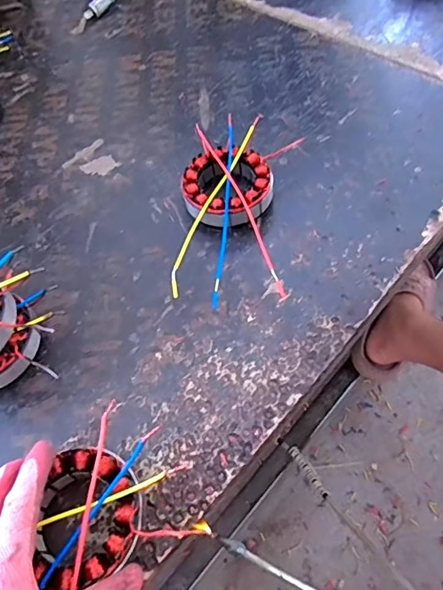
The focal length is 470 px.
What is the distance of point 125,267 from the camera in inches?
17.22

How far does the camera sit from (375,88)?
1.754 feet

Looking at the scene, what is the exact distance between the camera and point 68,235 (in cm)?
46.4

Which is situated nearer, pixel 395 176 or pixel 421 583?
pixel 395 176

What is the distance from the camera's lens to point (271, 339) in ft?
1.255

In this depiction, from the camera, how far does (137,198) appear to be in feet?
1.586

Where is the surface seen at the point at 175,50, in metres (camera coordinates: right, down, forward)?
(-0.060, -0.321, 0.610)

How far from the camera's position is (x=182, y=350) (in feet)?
1.263

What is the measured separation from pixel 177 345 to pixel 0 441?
15.4cm

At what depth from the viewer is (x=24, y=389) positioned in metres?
0.377

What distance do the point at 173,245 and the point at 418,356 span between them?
16.59 inches

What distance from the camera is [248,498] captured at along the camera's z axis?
2.270 feet

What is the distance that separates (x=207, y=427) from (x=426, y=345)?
0.430 meters

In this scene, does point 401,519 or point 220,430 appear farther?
point 401,519

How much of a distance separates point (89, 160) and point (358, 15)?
40.4 centimetres

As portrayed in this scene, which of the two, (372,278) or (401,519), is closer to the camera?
(372,278)

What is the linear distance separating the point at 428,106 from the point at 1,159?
483 mm

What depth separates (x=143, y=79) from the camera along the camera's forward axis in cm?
58.9

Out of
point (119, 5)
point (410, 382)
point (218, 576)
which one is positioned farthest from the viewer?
point (410, 382)

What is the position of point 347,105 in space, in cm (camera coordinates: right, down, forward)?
(14.2, -21.4, 52.5)

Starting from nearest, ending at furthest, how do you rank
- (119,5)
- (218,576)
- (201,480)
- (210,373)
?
(201,480) → (210,373) → (119,5) → (218,576)

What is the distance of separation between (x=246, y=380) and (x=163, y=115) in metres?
0.342

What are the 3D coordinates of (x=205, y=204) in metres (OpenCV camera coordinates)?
(-0.015, -0.084, 0.429)
